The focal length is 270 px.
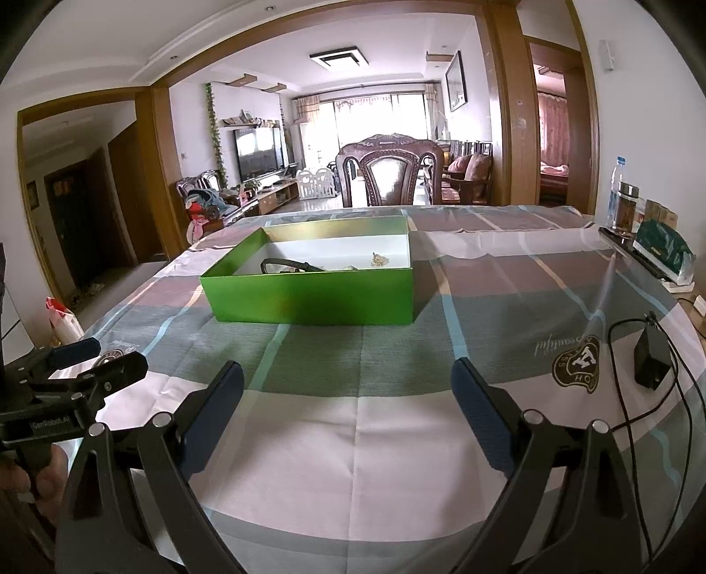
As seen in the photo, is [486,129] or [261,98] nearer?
[486,129]

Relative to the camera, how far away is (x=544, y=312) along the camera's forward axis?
0.29 metres

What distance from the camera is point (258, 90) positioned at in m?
3.99

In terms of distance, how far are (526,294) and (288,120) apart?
6307 mm

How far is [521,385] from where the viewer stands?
208mm

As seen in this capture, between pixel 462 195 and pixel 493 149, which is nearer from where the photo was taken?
pixel 493 149

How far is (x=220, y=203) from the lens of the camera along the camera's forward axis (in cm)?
290.0

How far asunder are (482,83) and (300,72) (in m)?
3.25

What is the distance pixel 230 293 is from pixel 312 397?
178 mm

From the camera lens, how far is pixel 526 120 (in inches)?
59.43

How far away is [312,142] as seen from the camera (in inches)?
215.07

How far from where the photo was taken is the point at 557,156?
363.3 centimetres

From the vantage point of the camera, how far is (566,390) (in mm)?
185

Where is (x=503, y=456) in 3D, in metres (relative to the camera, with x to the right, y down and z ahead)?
(0.048, 0.053, 0.062)

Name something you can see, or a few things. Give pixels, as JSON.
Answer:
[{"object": "black adapter", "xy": [652, 364]}]

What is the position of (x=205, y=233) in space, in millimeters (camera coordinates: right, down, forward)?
(-1727, -648, 2903)

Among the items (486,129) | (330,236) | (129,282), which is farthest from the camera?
(129,282)

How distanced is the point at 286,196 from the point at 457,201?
3275 mm
